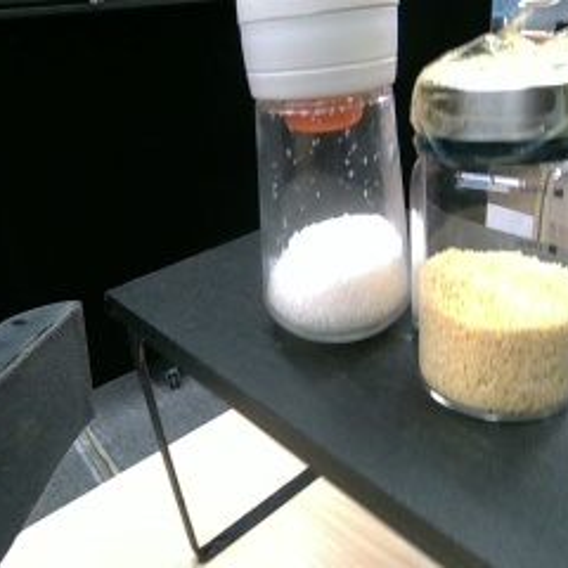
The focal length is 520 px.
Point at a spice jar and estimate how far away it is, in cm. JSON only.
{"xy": [315, 43], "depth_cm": 16.8}
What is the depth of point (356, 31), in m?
0.168
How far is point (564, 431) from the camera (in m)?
0.163
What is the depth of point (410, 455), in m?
0.162
